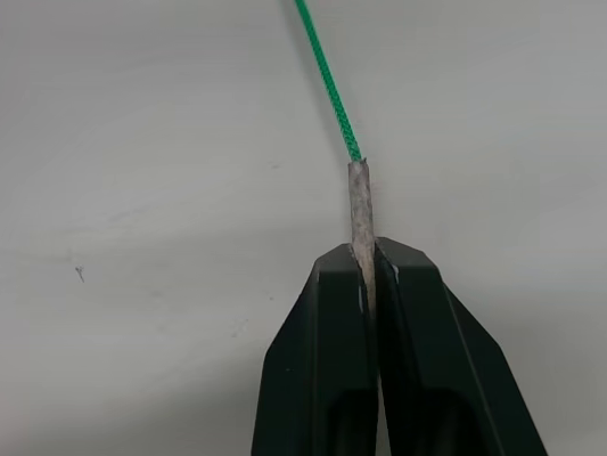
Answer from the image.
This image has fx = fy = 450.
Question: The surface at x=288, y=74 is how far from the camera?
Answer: Roughly 116 mm

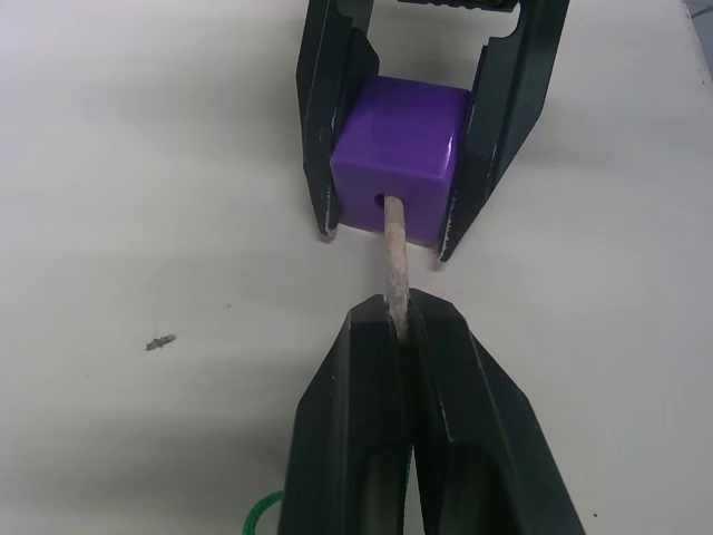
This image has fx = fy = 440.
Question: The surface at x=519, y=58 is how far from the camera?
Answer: Roughly 96 mm

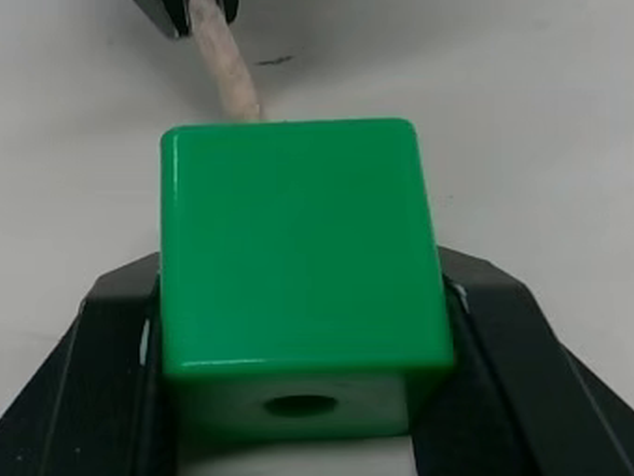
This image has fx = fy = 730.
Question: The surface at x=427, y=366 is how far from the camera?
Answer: Roughly 70 mm

